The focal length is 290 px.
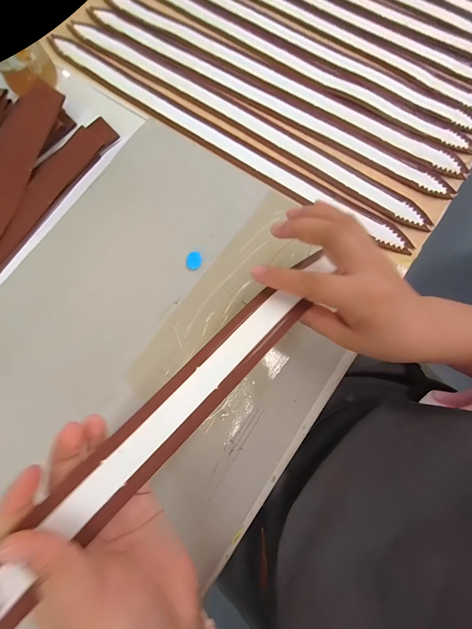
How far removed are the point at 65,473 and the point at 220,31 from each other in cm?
57.1

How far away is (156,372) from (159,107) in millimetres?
349

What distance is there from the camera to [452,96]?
0.40m

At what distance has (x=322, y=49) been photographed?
415 millimetres

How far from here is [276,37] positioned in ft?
1.39

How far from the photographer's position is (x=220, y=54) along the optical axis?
1.369 feet

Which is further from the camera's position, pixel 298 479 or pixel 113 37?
pixel 113 37

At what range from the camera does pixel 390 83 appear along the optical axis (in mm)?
400

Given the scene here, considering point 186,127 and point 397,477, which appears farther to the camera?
point 186,127

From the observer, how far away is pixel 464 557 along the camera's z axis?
158mm

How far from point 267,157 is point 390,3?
332mm

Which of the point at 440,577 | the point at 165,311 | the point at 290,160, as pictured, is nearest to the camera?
the point at 440,577

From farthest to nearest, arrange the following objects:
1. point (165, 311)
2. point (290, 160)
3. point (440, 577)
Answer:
1. point (290, 160)
2. point (165, 311)
3. point (440, 577)

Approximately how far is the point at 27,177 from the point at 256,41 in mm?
366

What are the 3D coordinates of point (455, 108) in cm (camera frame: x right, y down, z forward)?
(29.2, -27.5, 39.1)

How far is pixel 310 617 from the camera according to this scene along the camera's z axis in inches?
7.79

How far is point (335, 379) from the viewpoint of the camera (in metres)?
0.31

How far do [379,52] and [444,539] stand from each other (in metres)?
0.56

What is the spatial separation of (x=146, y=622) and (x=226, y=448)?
154 millimetres

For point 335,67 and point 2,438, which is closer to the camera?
point 2,438

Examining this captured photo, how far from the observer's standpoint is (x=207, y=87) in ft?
1.32

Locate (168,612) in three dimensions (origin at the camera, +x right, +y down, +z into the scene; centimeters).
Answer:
(-3.6, 16.0, 15.7)

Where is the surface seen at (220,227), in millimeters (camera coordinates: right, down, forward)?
(-19, -107, 359)
